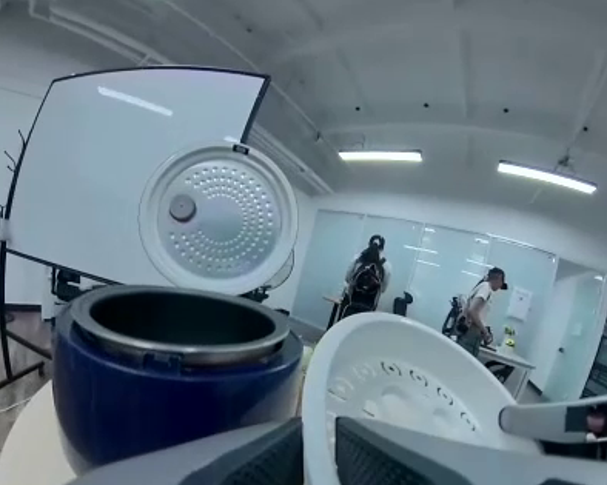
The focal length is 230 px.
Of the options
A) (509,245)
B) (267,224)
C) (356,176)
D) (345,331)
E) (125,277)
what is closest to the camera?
(345,331)

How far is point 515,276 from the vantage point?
8.821 ft

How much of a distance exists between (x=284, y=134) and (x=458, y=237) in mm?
3241

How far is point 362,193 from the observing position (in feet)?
14.743

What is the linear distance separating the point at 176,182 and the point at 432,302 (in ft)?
12.381

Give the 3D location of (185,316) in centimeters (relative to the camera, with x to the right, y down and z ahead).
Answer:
(-17.4, 10.1, 30.7)

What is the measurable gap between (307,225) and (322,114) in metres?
2.079

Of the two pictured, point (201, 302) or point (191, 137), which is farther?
point (191, 137)

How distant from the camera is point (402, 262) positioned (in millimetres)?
3710

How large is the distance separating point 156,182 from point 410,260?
387.3 centimetres

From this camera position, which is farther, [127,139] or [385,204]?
[385,204]

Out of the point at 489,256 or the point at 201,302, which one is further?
the point at 489,256

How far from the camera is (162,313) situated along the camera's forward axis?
11.40 inches

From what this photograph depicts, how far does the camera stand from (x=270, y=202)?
16.73 inches

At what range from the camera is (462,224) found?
11.047ft

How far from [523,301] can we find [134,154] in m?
4.300

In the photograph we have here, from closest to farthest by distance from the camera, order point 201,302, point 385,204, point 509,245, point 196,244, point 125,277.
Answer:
point 201,302 → point 196,244 → point 125,277 → point 509,245 → point 385,204

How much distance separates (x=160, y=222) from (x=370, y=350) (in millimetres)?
374

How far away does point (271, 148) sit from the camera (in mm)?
3629

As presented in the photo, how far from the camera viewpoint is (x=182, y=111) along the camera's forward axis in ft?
2.622

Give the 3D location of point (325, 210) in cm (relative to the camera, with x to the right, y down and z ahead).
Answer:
(45.1, -66.9, 484.4)

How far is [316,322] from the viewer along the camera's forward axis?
4224 millimetres

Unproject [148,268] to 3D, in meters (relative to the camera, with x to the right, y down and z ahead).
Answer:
(-0.553, 0.069, 0.751)
